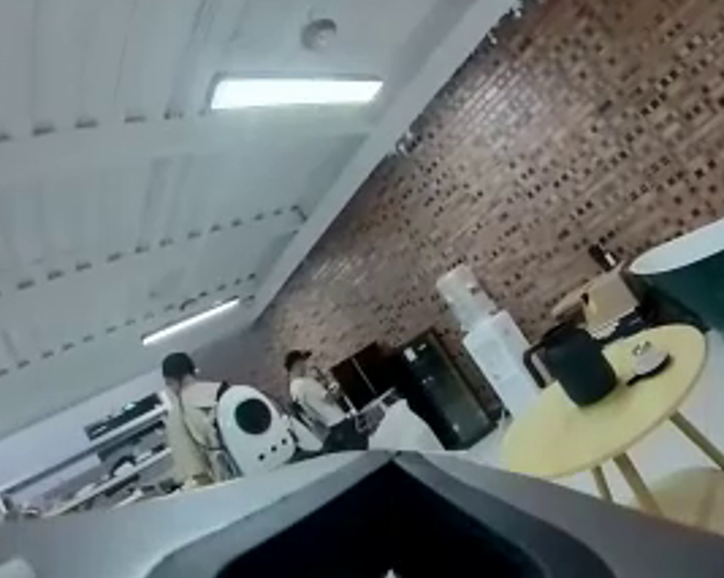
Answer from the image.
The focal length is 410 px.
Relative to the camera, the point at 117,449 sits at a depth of 502.7 cm.
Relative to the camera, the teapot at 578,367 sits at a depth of 87.8 cm.
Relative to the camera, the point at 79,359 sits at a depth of 435.9 cm.
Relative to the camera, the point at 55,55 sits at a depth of 144.5 cm.
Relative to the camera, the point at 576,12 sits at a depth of 199.0 cm.
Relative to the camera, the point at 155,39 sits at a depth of 170.3 cm.
